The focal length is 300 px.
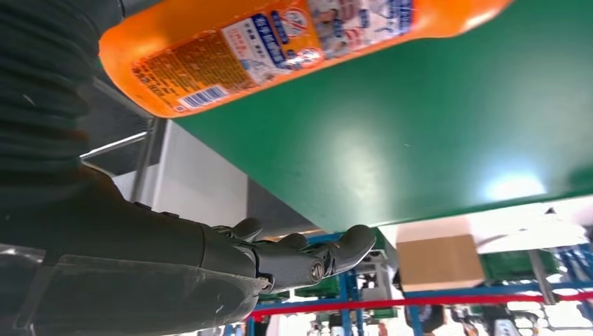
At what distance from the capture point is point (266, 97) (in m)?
0.31

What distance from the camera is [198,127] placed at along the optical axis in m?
0.34
